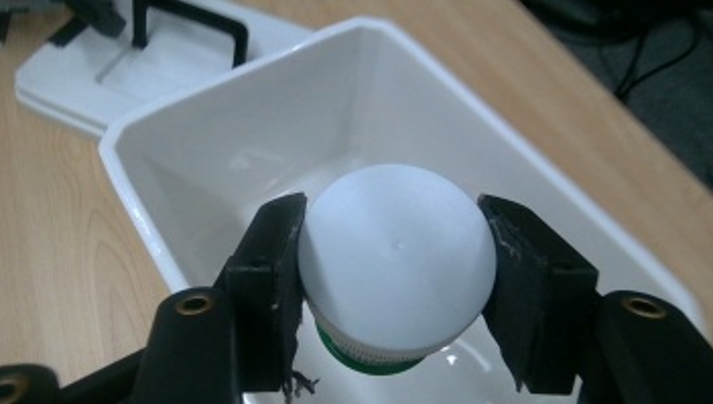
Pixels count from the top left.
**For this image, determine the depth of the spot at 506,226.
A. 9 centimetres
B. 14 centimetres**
A

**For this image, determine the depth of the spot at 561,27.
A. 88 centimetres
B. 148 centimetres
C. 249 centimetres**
B

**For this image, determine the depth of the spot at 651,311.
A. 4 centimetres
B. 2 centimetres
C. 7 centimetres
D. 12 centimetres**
C

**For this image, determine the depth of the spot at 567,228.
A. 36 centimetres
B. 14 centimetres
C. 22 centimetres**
C

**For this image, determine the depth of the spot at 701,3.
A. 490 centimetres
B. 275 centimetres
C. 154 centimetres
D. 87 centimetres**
C

